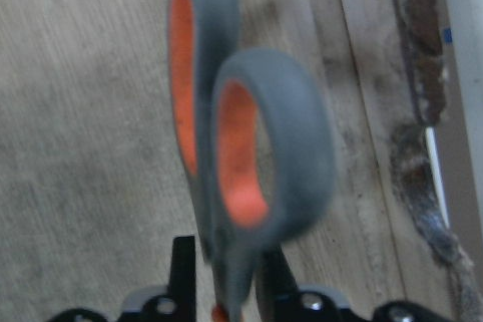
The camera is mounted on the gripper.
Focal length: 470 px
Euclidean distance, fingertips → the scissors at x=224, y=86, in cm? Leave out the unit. 8.2
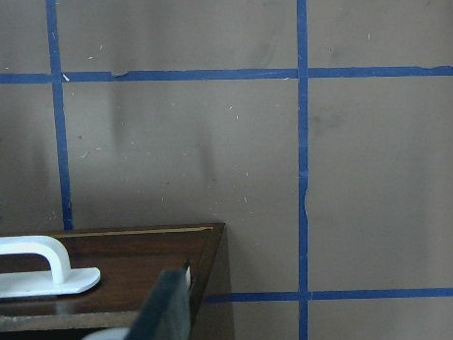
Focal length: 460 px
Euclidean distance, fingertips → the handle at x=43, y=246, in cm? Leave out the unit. 26.9
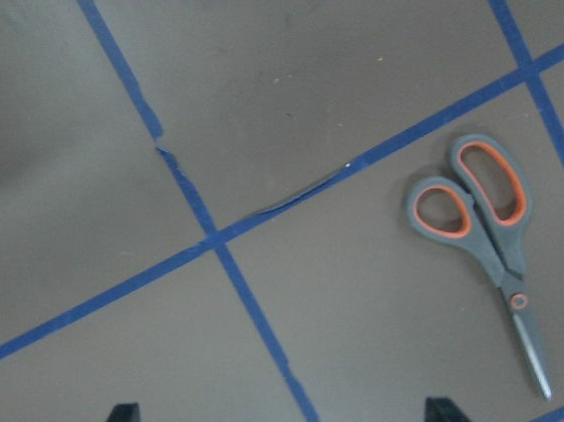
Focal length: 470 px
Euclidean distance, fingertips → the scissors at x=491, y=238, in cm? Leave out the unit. 24.1
